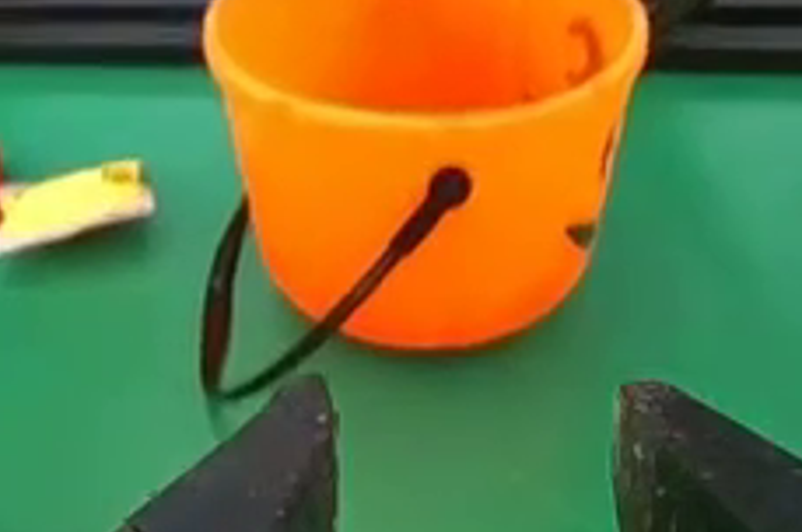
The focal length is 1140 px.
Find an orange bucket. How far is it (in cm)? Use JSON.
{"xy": [422, 50], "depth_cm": 55.6}
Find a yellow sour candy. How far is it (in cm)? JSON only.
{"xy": [96, 197], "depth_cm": 56.6}
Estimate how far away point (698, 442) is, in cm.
8.8
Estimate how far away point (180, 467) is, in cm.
45.2
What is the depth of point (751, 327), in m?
0.498
